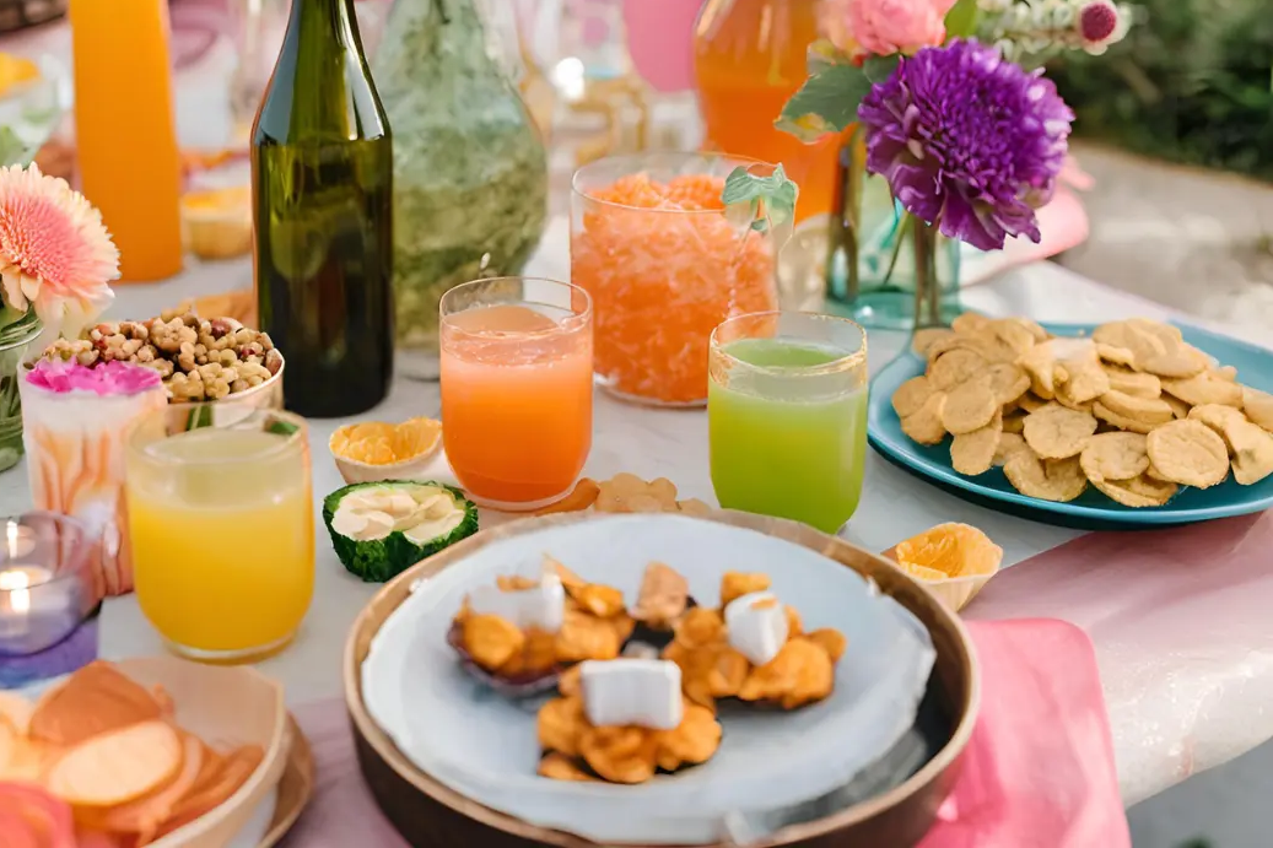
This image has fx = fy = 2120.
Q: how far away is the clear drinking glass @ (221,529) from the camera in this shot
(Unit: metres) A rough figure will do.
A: 0.88 metres.
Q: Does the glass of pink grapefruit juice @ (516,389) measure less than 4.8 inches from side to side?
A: Yes.
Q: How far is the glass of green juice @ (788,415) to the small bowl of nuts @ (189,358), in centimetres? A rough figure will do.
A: 28 centimetres.
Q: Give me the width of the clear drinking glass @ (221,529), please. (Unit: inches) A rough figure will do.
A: 3 inches.
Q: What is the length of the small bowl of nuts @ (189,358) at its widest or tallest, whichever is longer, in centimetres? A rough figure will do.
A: 11 centimetres.
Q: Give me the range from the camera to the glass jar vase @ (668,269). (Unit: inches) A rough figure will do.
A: 44 inches.
